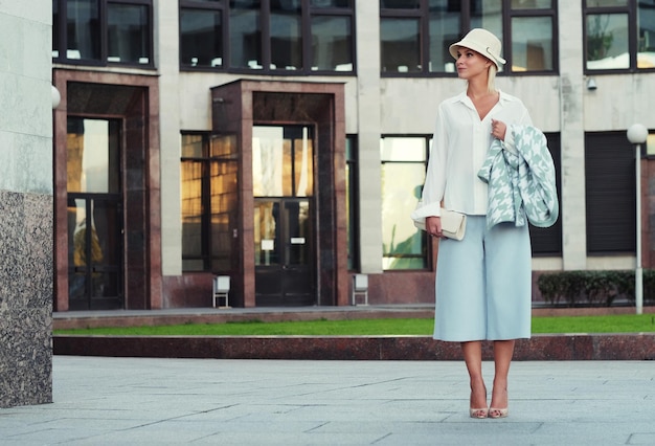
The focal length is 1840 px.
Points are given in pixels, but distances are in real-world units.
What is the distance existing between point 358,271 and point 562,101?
6973 millimetres

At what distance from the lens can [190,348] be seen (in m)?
22.9

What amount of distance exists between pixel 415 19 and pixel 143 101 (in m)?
7.95

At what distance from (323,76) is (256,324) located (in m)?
16.5

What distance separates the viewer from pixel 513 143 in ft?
36.0

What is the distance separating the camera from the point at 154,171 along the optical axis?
44.5 m

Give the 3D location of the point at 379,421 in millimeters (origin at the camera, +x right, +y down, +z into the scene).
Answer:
(301, 1154, 10727)

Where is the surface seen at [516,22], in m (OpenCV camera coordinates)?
(4.97, -5.27, 48.47)

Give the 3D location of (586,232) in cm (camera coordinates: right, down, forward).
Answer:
(679, 26, 4831)

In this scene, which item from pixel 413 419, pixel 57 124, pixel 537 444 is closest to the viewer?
pixel 537 444

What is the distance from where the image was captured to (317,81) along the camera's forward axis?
1836 inches

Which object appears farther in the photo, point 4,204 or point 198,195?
point 198,195

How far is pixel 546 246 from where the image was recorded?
48271mm

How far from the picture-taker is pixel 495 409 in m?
10.8

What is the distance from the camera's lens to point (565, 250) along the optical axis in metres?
48.0

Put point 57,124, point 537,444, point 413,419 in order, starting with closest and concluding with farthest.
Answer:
point 537,444
point 413,419
point 57,124

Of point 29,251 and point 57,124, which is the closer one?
point 29,251

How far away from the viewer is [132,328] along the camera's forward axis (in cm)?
3139

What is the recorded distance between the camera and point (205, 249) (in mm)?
46280

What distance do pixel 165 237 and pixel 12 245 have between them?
32853 millimetres

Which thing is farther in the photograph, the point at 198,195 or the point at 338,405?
the point at 198,195

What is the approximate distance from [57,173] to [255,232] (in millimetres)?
6440

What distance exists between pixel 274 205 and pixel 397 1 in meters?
6.34
